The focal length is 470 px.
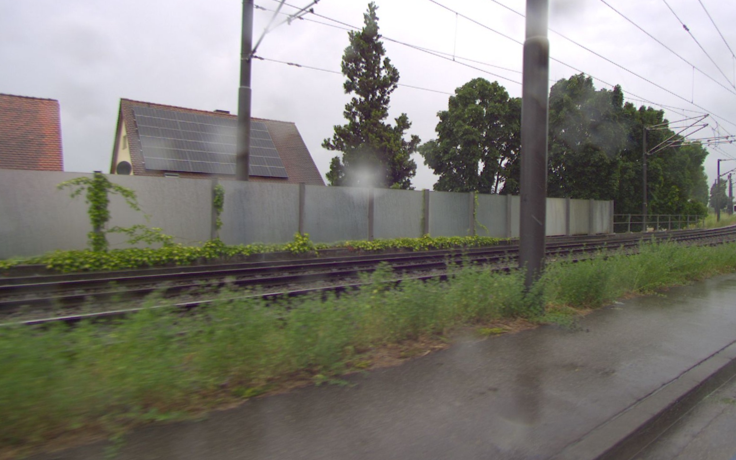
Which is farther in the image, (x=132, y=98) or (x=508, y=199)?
(x=132, y=98)

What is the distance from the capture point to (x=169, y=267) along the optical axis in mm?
10197

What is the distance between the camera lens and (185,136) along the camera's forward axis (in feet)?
90.0

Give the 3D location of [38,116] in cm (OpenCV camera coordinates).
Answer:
(-1574, -523, 2280)

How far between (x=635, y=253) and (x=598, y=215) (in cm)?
1790

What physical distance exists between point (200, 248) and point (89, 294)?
14.2 feet

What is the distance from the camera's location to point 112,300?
7.37 meters

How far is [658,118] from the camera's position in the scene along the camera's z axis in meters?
33.0

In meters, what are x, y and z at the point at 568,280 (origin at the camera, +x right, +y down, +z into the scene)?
(2.85, 0.69, 6.60)

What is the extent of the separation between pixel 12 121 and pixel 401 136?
61.8 feet

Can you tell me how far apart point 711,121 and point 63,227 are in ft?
116

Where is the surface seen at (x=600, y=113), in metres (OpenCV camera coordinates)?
(12.84, -6.17, 25.23)

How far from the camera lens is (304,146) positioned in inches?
1266

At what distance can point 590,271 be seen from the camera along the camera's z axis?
655cm

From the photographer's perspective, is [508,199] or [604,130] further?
[604,130]

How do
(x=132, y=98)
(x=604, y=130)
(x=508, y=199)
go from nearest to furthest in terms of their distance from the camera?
1. (x=508, y=199)
2. (x=604, y=130)
3. (x=132, y=98)

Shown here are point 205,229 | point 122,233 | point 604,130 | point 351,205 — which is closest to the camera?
point 122,233

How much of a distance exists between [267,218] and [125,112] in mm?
18709

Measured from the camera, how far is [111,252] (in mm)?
10338

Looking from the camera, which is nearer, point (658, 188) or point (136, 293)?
point (136, 293)

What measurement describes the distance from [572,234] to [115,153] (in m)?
27.0

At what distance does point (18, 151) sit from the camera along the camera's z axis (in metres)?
20.8

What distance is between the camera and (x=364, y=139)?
27843mm
